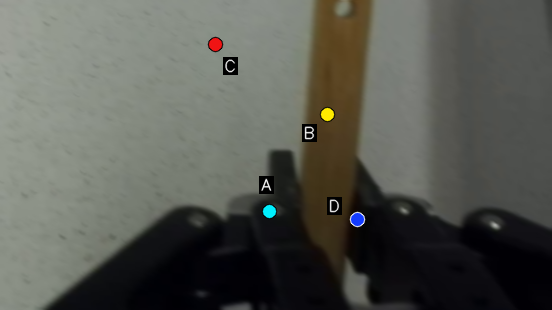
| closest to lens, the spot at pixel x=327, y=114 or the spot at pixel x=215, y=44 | spot at pixel x=327, y=114 |
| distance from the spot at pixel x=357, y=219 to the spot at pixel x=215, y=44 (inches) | 10.4 |
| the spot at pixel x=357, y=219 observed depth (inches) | 5.6 |
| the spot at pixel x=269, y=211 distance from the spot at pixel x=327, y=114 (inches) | 1.1 |
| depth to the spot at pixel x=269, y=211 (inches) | 5.1 |
